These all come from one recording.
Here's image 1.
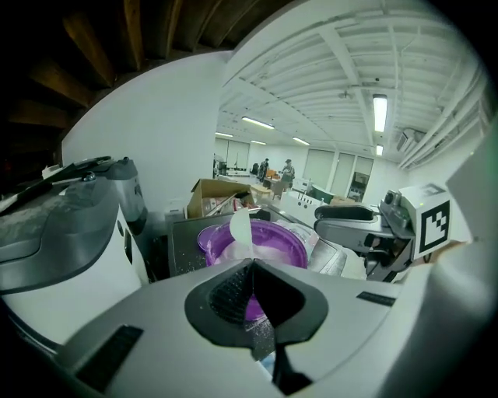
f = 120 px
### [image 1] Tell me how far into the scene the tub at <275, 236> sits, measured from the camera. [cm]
26 centimeters.

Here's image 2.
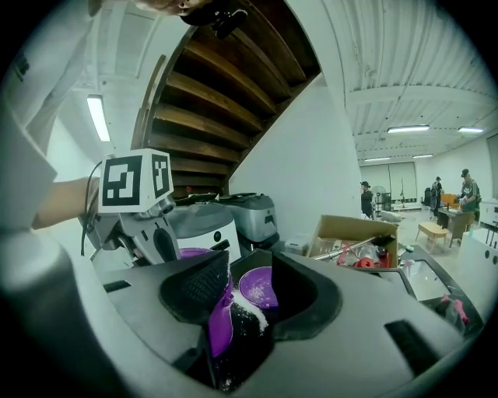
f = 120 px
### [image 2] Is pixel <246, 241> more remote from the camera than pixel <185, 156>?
no

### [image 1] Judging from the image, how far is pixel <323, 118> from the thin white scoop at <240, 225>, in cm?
I'd say 363 centimeters.

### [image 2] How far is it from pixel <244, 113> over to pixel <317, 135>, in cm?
It's about 85 centimeters.

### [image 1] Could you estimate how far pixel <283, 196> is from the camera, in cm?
Roughly 336 centimeters from the viewpoint.

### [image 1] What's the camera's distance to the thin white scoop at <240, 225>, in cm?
I'd say 14 centimeters.

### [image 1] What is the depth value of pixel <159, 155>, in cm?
Somewhere near 103 centimeters.

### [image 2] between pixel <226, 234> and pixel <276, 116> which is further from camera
Pixel <276, 116> lies farther out.

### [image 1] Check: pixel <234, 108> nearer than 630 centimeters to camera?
yes

